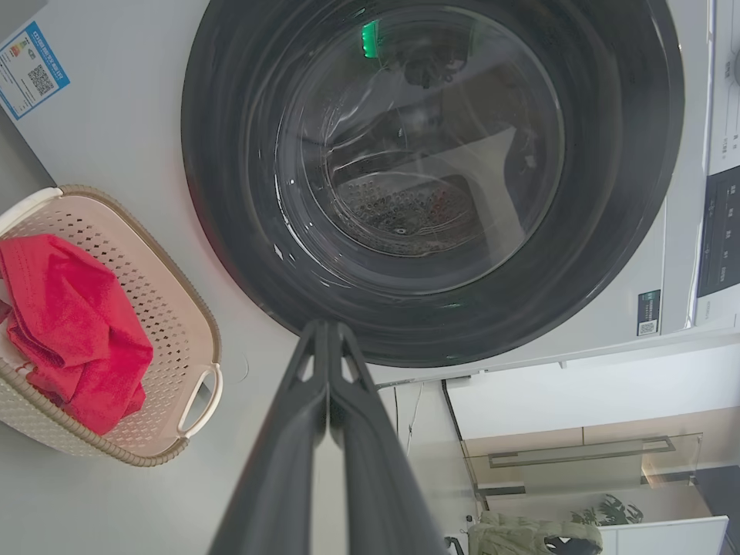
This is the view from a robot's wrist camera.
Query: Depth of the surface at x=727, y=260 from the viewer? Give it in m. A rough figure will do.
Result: 0.36
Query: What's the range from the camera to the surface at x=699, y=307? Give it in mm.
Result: 390
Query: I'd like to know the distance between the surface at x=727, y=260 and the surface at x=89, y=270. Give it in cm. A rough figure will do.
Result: 57
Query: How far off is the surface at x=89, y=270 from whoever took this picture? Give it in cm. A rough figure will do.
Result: 31
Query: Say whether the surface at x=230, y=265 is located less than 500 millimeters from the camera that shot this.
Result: yes
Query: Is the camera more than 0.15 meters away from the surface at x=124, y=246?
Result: yes
